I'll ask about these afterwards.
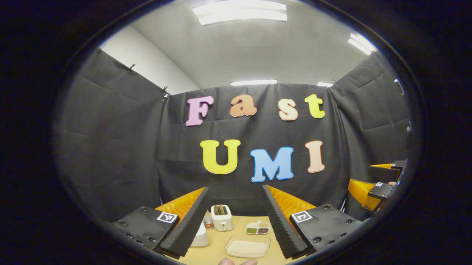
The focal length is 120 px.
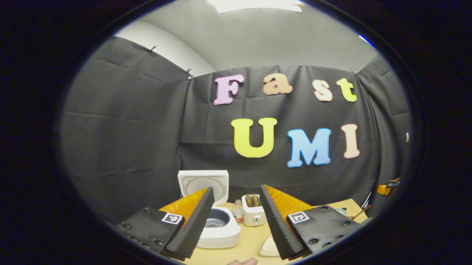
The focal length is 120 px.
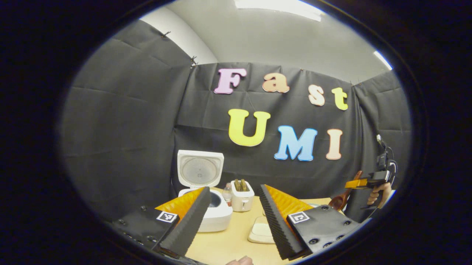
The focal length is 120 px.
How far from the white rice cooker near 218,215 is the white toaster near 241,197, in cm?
26.1 centimeters
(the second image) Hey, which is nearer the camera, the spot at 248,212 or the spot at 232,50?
The spot at 248,212
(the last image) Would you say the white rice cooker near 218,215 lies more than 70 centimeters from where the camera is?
No
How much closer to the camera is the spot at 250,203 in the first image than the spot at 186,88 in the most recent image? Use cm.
26.1 centimeters
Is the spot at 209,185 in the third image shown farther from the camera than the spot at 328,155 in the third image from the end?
No
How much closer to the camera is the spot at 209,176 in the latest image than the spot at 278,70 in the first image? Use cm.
174.3 centimeters
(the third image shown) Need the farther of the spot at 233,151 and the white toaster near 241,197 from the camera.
The spot at 233,151
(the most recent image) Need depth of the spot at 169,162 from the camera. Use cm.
103.6 centimeters
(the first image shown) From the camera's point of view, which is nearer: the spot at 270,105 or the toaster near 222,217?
The toaster near 222,217
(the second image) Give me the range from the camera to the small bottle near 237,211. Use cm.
55.1 centimeters
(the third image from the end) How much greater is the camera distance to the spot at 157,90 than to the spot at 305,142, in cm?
20.7 centimeters
